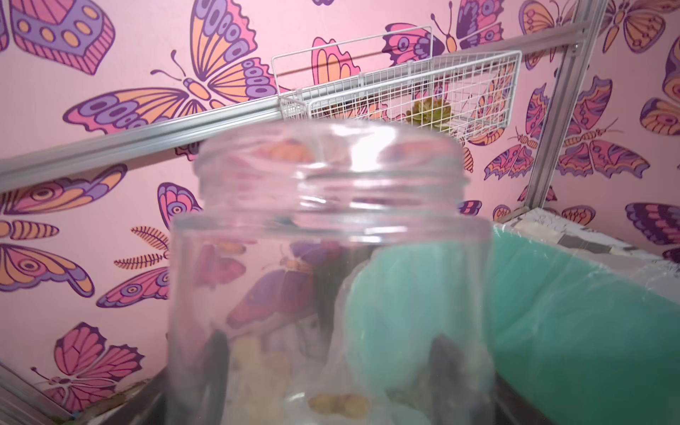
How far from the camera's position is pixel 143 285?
0.407 m

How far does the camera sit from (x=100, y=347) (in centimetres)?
41.8

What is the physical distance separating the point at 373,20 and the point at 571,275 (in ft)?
1.347

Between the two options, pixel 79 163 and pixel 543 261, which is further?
pixel 79 163

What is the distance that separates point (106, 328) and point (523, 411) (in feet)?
1.878

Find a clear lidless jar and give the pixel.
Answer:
[332,257]

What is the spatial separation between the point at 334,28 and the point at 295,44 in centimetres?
6.9

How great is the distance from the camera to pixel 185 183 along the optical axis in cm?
37.5

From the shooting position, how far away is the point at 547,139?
0.614 m

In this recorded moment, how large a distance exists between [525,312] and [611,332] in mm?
62

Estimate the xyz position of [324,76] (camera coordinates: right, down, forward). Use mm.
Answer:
(-7, -203, 393)

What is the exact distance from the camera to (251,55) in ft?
1.132

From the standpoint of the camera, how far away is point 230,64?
0.339 metres

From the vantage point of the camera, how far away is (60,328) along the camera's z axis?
381 millimetres

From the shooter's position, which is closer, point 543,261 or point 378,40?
point 543,261

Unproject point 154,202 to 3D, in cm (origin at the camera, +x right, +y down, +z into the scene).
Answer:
(-26.8, -0.9, 36.9)

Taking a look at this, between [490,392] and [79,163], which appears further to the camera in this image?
[79,163]

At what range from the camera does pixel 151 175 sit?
13.93 inches
